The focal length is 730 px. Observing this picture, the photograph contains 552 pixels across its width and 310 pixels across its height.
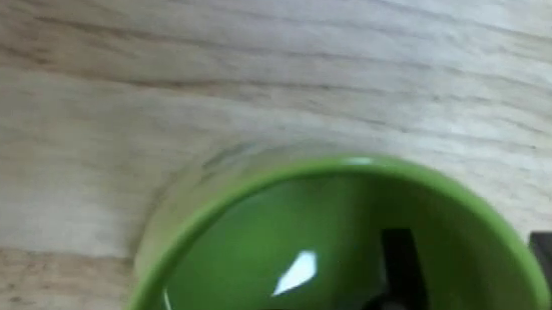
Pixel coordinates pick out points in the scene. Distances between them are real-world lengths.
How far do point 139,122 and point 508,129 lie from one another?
11.8cm

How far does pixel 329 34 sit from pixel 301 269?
0.07 m

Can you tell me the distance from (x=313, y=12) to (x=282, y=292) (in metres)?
0.09

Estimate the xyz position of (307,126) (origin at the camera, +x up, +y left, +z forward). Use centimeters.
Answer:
(0.9, -1.0, 22.7)

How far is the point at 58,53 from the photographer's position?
8.41 inches

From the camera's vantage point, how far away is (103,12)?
0.21m

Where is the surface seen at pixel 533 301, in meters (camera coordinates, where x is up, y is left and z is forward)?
(-0.032, -0.055, 0.153)

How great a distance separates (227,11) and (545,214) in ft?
0.41

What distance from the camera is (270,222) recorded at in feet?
0.76

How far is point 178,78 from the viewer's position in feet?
0.72

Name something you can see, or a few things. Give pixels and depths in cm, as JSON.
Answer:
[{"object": "mug", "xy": [242, 260], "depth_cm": 23.1}]

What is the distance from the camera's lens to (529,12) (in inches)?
9.33

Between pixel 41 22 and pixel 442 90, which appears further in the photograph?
pixel 442 90

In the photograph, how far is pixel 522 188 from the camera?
9.54 inches

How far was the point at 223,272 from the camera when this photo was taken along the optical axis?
0.751 ft

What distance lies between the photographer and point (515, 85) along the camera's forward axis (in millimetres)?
238

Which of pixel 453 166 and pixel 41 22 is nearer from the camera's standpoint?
pixel 41 22

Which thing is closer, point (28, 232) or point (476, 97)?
point (28, 232)
